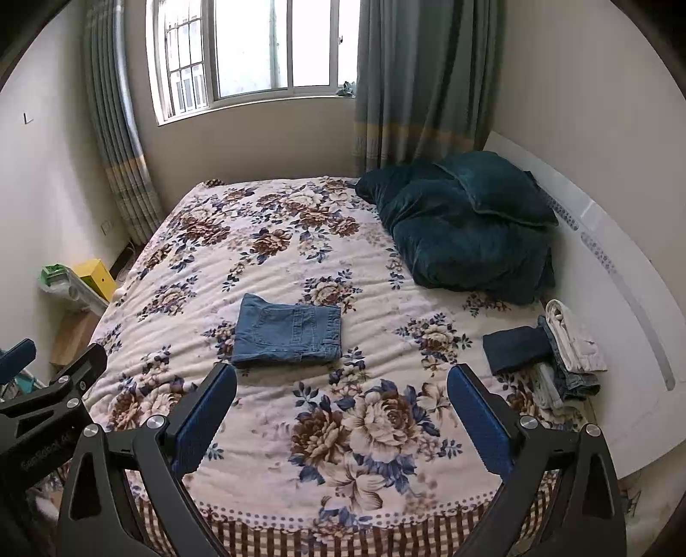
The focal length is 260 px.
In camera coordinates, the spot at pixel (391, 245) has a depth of 1.108 meters.
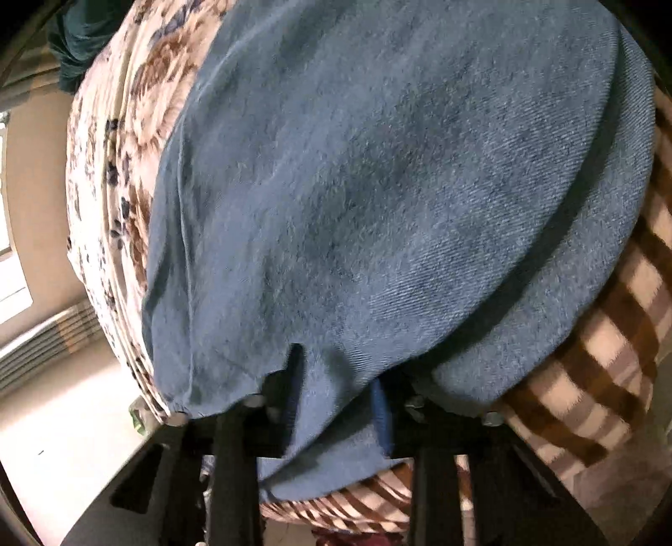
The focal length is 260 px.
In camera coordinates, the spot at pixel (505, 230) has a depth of 0.062 meters.
